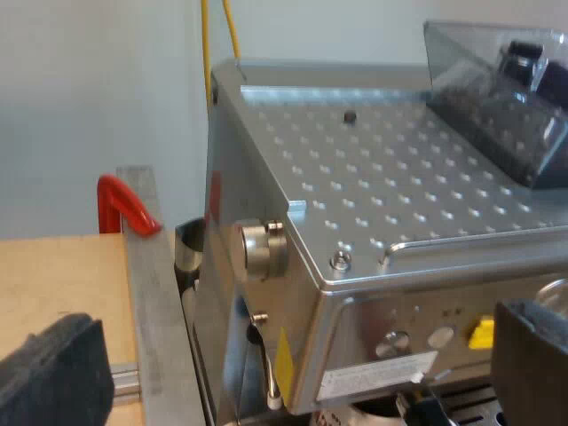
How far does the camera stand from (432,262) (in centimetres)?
26.1

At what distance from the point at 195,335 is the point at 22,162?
71.5 centimetres

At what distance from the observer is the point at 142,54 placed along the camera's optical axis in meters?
1.00

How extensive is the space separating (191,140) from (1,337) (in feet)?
2.15

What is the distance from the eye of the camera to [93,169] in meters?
1.12

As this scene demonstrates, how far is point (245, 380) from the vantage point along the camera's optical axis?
0.45 meters

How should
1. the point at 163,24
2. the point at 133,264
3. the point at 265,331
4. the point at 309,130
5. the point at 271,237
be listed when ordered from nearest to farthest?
the point at 271,237 → the point at 265,331 → the point at 309,130 → the point at 133,264 → the point at 163,24

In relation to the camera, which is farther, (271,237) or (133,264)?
(133,264)

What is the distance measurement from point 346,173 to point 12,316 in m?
0.45

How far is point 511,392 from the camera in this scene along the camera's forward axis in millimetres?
113

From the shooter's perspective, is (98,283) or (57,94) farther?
(57,94)

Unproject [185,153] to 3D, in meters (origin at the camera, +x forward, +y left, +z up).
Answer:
(1.157, 0.228, 0.156)

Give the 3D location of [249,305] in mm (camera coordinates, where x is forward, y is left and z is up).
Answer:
(353, 27, -52)

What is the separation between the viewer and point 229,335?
417 millimetres

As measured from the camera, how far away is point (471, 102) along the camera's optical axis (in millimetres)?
373

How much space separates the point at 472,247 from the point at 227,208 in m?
0.19

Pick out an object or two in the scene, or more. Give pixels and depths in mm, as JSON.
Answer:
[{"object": "red clamp", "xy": [124, 209], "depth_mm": 674}, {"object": "bean hopper", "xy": [506, 97], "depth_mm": 342}, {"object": "round knob", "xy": [258, 248], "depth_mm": 301}, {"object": "metal rail", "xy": [155, 301], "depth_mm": 575}, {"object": "desk", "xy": [53, 284], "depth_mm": 634}, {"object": "espresso machine", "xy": [356, 222], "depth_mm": 281}]

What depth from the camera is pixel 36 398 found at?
0.09m
